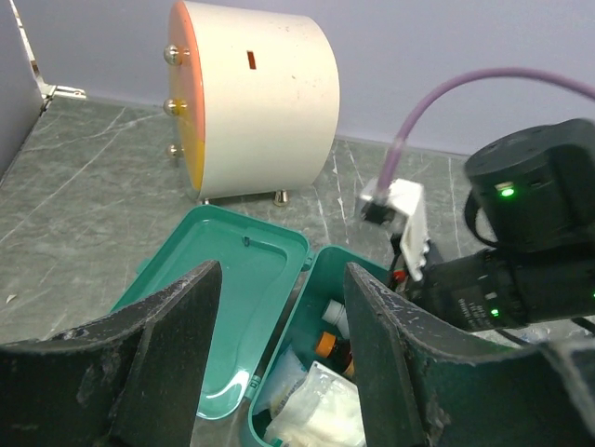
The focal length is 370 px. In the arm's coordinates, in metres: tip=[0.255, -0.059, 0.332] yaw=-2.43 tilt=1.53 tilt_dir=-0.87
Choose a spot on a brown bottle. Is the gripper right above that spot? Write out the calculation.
Brown bottle: at (331, 348)
Going straight down, the gripper lands at: (239, 393)
Offset right in the picture ≈ 0.111 m
Offset up in the picture ≈ 0.076 m
Picture right, in the arm's axes = (cos(yaw), sin(yaw)) = (cos(-2.43), sin(-2.43)) = (-0.757, -0.653)
Picture up, in the arm's axes = (-sin(yaw), cos(yaw)) = (0.653, -0.757)
Move = offset right × picture right + offset up × picture up = 0.111 × (-0.757, -0.653) + 0.076 × (0.653, -0.757) = (-0.034, -0.130) m
Goal = tip + move = (0.255, -0.059) + (-0.034, -0.130) = (0.221, -0.189) m
Length of the move = √((-0.034)² + (-0.130)²) = 0.134 m
Lined up (within 0.02 m)? 0.134 ≥ 0.02, so no
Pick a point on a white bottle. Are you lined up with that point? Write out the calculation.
White bottle: at (336, 316)
Going straight down, the gripper lands at: (239, 393)
Offset right in the picture ≈ 0.120 m
Offset up in the picture ≈ 0.118 m
Picture right, in the arm's axes = (cos(yaw), sin(yaw)) = (cos(-2.43), sin(-2.43)) = (-0.757, -0.653)
Picture up, in the arm's axes = (-sin(yaw), cos(yaw)) = (0.653, -0.757)
Move = offset right × picture right + offset up × picture up = 0.120 × (-0.757, -0.653) + 0.118 × (0.653, -0.757) = (-0.014, -0.168) m
Goal = tip + move = (0.255, -0.059) + (-0.014, -0.168) = (0.241, -0.227) m
Length of the move = √((-0.014)² + (-0.168)²) = 0.169 m
Lined up (within 0.02 m)? 0.169 ≥ 0.02, so no
